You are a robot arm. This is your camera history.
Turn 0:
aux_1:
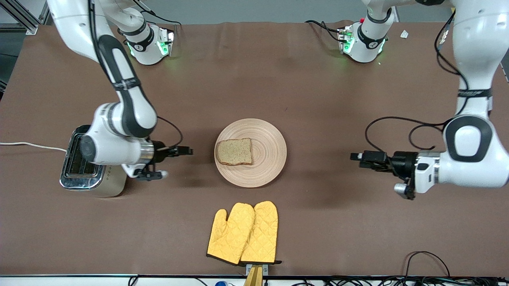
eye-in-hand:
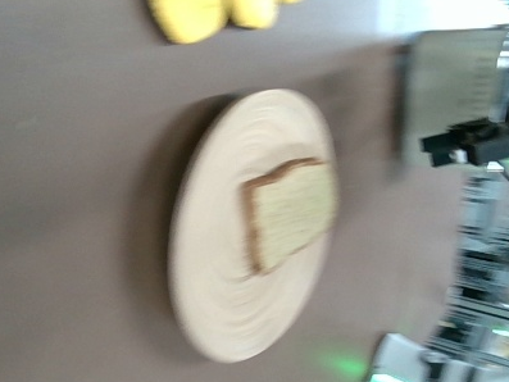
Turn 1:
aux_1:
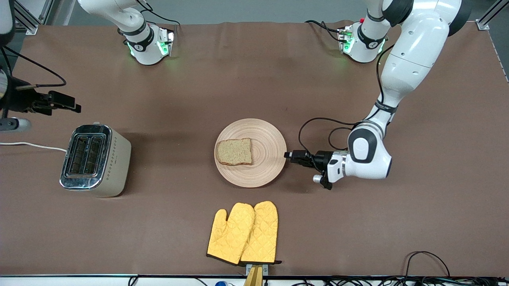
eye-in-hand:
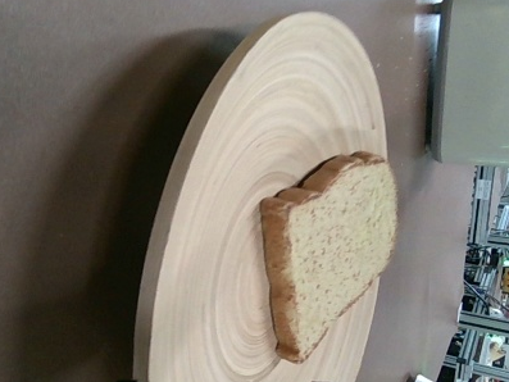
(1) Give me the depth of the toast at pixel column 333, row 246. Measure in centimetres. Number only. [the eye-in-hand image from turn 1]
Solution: 32.9
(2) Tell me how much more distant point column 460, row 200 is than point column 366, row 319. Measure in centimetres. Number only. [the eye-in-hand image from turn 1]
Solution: 77.8
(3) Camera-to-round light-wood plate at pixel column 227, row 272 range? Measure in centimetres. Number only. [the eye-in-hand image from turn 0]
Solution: 54.1
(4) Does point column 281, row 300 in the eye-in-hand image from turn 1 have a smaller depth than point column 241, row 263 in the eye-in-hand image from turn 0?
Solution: yes
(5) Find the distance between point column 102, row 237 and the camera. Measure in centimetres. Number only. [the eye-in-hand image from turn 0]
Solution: 41.9
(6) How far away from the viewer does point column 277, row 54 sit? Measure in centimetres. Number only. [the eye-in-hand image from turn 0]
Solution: 59.7
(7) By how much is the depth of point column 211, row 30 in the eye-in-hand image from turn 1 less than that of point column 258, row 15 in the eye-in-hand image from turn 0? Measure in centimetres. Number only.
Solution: 25.5
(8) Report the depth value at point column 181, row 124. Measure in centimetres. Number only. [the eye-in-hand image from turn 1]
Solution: 24.8
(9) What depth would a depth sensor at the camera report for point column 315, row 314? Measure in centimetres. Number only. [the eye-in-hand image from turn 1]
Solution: 32.3
